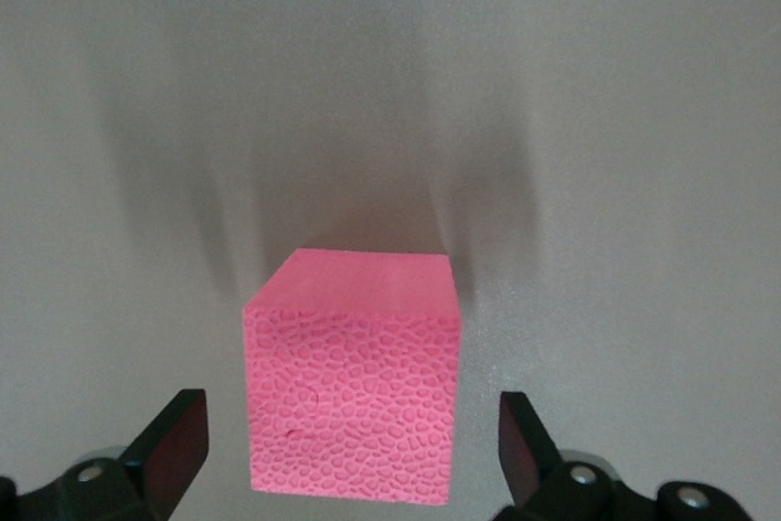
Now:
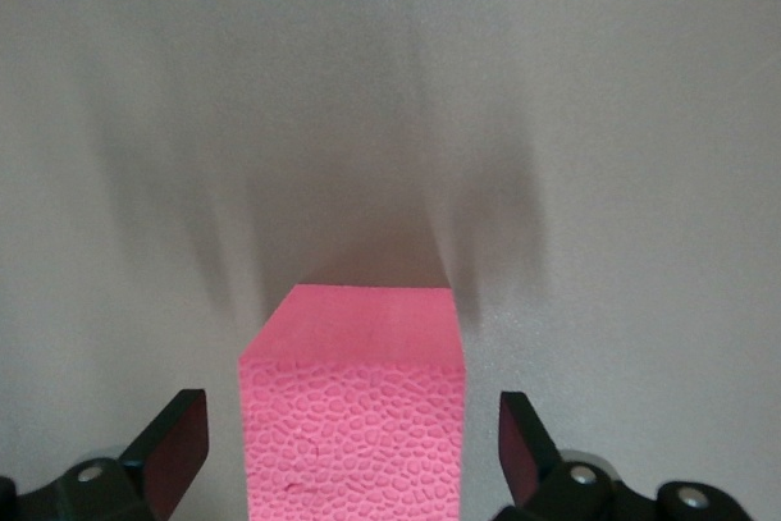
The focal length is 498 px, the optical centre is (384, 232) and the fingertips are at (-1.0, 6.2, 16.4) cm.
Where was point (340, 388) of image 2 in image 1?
[341, 337]
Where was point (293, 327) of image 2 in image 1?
[296, 282]
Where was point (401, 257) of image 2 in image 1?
[400, 224]
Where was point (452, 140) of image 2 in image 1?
[452, 111]
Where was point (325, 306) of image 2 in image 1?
[327, 266]
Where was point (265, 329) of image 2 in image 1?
[269, 284]
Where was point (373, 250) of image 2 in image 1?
[373, 216]
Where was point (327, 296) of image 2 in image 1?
[328, 258]
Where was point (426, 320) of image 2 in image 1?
[424, 279]
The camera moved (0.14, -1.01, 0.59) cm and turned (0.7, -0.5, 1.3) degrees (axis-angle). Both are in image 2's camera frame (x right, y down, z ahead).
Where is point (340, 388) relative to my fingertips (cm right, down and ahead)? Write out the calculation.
Match in image 1: (341, 337)
Lens distortion: small
With the camera's turn undone = (341, 337) rotated by (-0.7, 0.5, -1.3) degrees = (348, 344)
Parallax in y = 344 − 388 = -44 px
Pixels from centre = 344 − 232 = 112 px
Depth = (focal length × move down − pixels from centre × move ahead) ÷ parallax = (498 × (-1.01) − 112 × 0.59) ÷ (-44) = (-502.98 − 66.08) ÷ (-44) = -569.06 ÷ (-44) = 12.9 cm
Right of the camera = (x − centre x) × depth ÷ focal length = (340 − 384) × 12.9 ÷ 498 = -1.1 cm
Down from the camera = (y − centre y) × depth ÷ focal length = (388 − 232) × 12.9 ÷ 498 = 4.0 cm
From the fingertips = (right, down, depth) − fingertips = (-1.1, 4.0, 12.9) − (-1.0, 6.2, 16.4) = (-0.1, -2.2, -3.5) cm
Between the fingers? no
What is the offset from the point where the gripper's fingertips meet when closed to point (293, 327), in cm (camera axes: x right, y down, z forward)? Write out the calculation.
Match in image 1: (296, 282)
Lens distortion: small
With the camera's turn undone = (296, 282) rotated by (-0.7, 0.5, -1.3) degrees = (302, 290)
Parallax in y = 290 − 327 = -37 px
Pixels from centre = 290 − 232 = 58 px
Depth = (focal length × move down − pixels from centre × move ahead) ÷ parallax = (498 × (-1.01) − 58 × 0.59) ÷ (-37) = (-502.98 − 34.22) ÷ (-37) = -537.2 ÷ (-37) = 14.5 cm
Right of the camera = (x − centre x) × depth ÷ focal length = (293 − 384) × 14.5 ÷ 498 = -2.6 cm
Down from the camera = (y − centre y) × depth ÷ focal length = (327 − 232) × 14.5 ÷ 498 = 2.8 cm
From the fingertips = (right, down, depth) − fingertips = (-2.6, 2.8, 14.5) − (-1.0, 6.2, 16.4) = (-1.6, -3.4, -1.9) cm
Between the fingers? no
